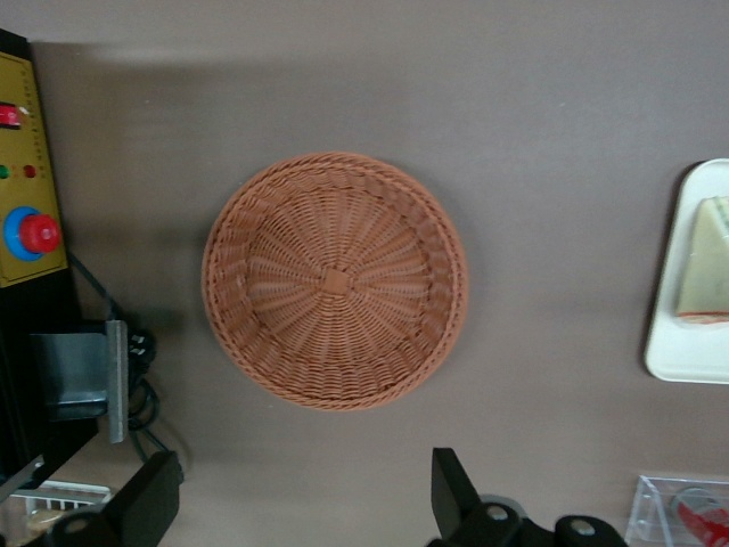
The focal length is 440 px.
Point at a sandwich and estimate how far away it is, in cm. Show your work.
Position in the image: (706, 260)
Opposite edges: (702, 201), (702, 321)
Size in the image = 321 - 201 = 120 px
Physical size ≈ 13.8 cm
Depth = focal length · physical size / size in the image = 440 · 13.8 / 120 = 50.6 cm
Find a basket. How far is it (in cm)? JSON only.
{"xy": [335, 279], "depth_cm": 52.2}
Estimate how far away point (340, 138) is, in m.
0.499
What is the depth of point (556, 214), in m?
0.507
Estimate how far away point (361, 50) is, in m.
0.477
